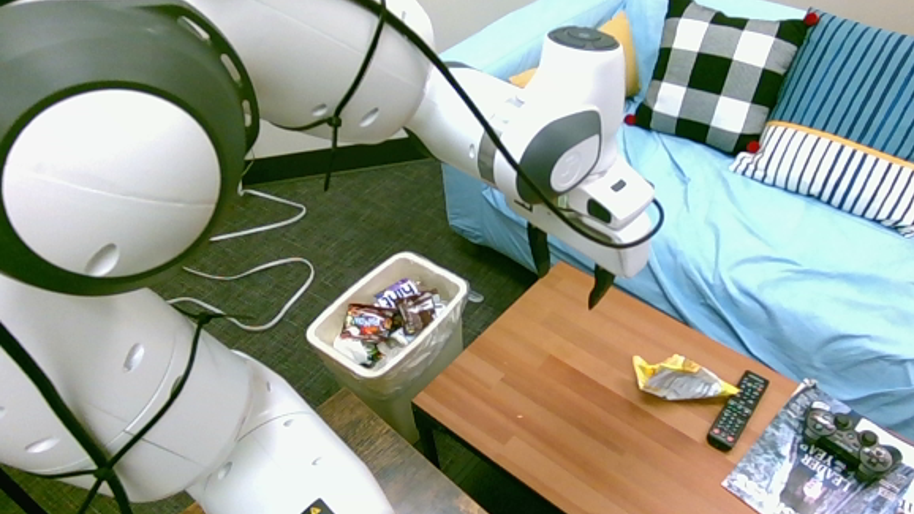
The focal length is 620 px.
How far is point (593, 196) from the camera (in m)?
0.65
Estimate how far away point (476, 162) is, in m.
0.58
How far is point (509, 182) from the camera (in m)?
0.56
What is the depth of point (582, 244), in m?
0.73
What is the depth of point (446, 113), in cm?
58.0
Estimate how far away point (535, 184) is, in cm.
55.5
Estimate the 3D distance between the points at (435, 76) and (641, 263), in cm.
39.0
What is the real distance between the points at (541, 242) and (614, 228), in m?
0.16
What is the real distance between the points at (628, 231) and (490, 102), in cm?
20.6
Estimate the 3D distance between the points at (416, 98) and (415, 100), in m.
0.001
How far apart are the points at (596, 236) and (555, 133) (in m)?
0.19
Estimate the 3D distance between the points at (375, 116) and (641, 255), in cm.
40.4
